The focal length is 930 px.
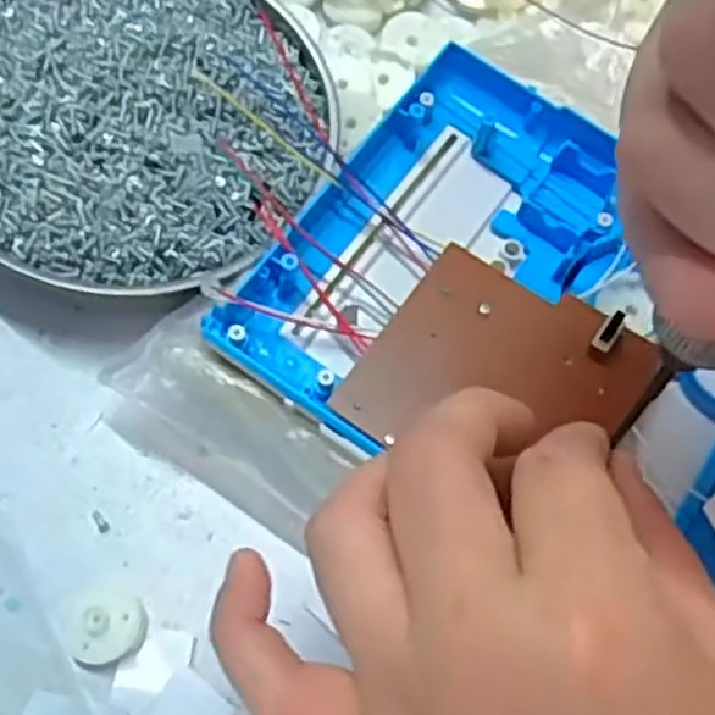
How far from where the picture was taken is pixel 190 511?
287 millimetres

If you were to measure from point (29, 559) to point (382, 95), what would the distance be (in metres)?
0.201

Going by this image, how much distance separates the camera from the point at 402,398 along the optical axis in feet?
0.875

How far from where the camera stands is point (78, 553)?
279 mm

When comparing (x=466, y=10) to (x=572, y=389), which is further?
(x=466, y=10)

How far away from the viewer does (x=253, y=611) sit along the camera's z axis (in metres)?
0.211

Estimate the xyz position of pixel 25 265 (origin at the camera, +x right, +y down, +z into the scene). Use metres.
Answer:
(-0.100, -0.028, 0.284)

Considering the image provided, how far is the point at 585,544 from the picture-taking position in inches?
7.03

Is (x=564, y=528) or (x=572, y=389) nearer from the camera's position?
(x=564, y=528)

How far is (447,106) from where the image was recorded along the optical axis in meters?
0.313

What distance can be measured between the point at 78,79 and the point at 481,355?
0.512 ft

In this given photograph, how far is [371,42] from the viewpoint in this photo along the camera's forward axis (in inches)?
14.04

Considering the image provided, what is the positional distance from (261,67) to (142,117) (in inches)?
1.80

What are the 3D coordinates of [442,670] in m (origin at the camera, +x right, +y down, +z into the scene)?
(0.017, 0.062, 0.183)

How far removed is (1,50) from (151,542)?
0.166 m

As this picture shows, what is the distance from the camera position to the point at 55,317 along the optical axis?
0.307m

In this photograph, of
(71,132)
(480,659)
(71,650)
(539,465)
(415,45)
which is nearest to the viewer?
(480,659)

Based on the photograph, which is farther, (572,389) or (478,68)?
(478,68)

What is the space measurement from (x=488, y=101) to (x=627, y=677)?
0.204m

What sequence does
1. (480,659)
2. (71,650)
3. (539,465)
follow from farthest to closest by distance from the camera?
(71,650) > (539,465) > (480,659)

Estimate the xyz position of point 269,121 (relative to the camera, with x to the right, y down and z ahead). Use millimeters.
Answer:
(-29, -78, 313)

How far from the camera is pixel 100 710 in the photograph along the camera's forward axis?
0.258m

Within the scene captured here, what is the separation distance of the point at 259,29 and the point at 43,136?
3.43 inches
